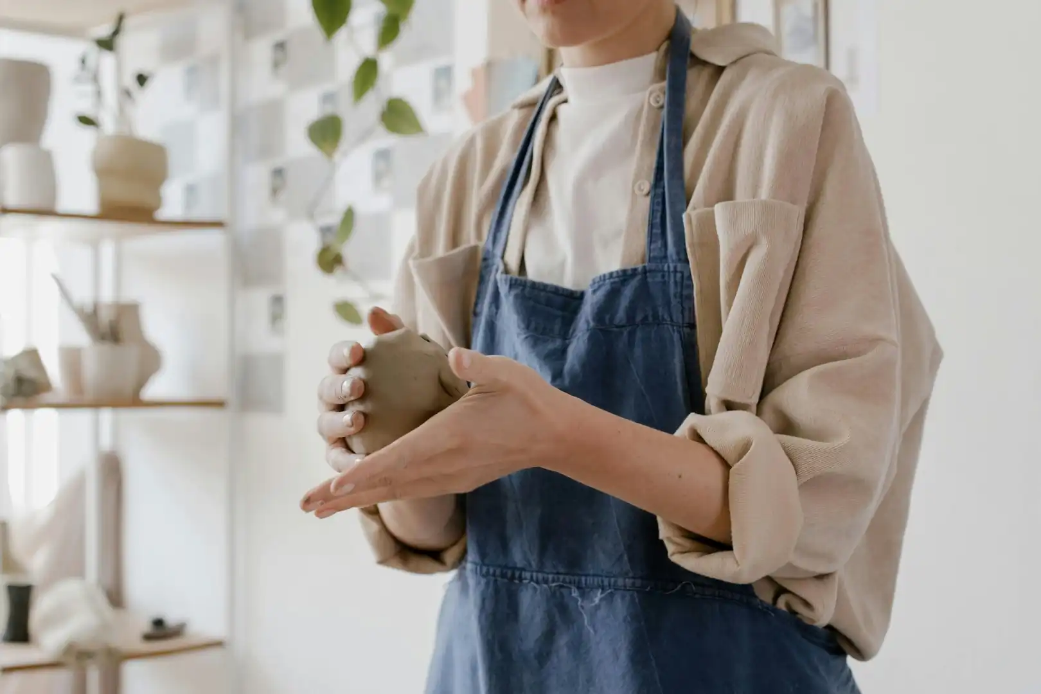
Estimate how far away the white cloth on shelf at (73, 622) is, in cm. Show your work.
Edges: (30, 617), (115, 617)
Physical span ≈ 18.5 cm
Span in the image = 115 - 30 = 85 px
Focal length ≈ 1040 px
Distance = focal length · physical span / span in the image = 1040 · 18.5 / 85 = 226.4 cm
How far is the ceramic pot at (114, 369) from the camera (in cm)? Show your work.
Edges: (109, 343), (109, 401)
Physical span ≈ 13.1 cm
Span in the image = 401 - 343 = 58 px
Distance = focal length · physical span / span in the image = 1040 · 13.1 / 58 = 234.9 cm
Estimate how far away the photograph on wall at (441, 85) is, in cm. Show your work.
Edges: (442, 65), (442, 110)
Physical span ≈ 8.9 cm
Span in the image = 110 - 65 = 45 px
Distance = focal length · physical span / span in the image = 1040 · 8.9 / 45 = 205.7 cm
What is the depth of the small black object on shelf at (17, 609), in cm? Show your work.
Edges: (19, 583), (15, 643)
Physical span ≈ 13.4 cm
Span in the image = √((19 - 15)² + (643 - 583)²) = 60 px
Distance = focal length · physical span / span in the image = 1040 · 13.4 / 60 = 232.3 cm
